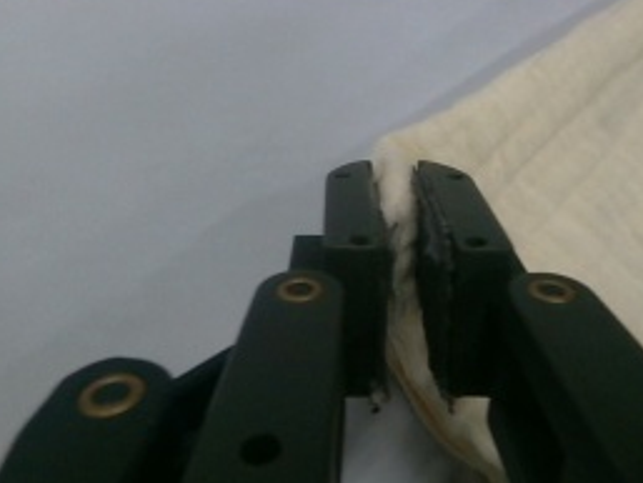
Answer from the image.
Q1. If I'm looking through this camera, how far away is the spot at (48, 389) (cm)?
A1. Around 10.4cm.

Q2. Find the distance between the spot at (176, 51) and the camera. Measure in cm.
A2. About 13.4cm from the camera.

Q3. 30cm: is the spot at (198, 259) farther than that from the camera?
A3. no

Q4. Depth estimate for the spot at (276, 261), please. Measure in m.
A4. It's about 0.115m away.

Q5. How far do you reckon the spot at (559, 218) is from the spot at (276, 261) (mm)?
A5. Roughly 70mm.

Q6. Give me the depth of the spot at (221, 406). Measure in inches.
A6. Depth: 2.3in.

